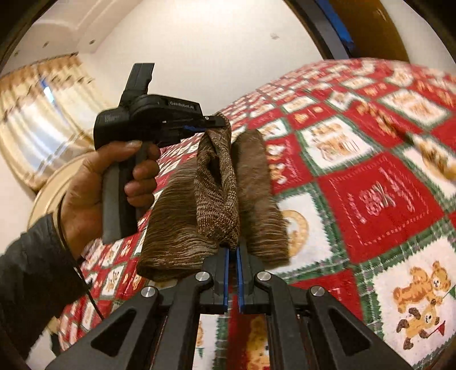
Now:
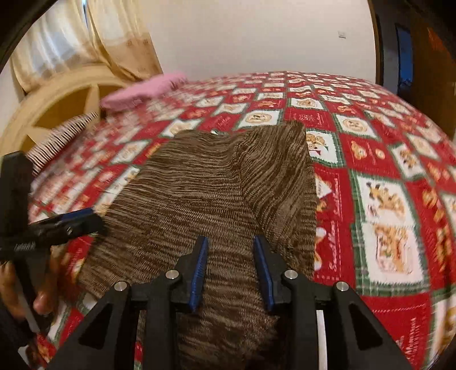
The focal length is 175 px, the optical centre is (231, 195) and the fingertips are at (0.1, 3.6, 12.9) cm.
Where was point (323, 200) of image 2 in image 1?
[279, 153]
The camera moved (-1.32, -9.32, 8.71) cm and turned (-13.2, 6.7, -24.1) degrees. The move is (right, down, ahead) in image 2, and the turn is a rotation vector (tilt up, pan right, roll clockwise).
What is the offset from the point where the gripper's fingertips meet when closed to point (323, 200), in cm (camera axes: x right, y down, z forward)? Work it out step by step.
In image 1: (279, 153)
Lens distortion: large, but it mostly cancels out here
Corrected for the turn = (279, 153) rotated by (13.2, -6.7, 24.1) degrees = (283, 131)
Disparity in y = 131 - 200 = -69 px
Pixels from centre = 131 - 195 = -64 px
Depth = (focal length * move down - pixels from centre * move ahead) / disparity = (175 * (-9.32) - (-64) * 8.71) / (-69) = (-1631 - (-557.44)) / (-69) = -1073.56 / (-69) = 15.6 cm
Right of the camera ≈ 9.2 cm
Down from the camera ≈ 0.4 cm
Offset = (right, down, depth) - fingertips = (9.2, 0.4, 15.6) - (0.1, 3.6, 12.9) = (9.1, -3.2, 2.7) cm
Between the fingers? no
